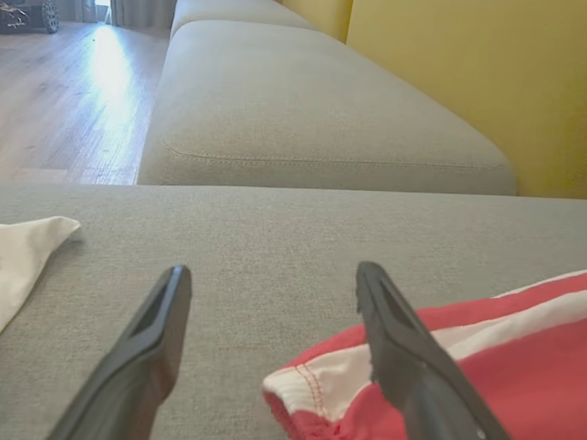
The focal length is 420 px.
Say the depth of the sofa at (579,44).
24.1 in

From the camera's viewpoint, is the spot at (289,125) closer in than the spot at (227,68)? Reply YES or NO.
YES

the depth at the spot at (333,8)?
64.2 in

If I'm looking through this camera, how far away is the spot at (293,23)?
65.5 in

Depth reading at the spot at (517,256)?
12.7 in

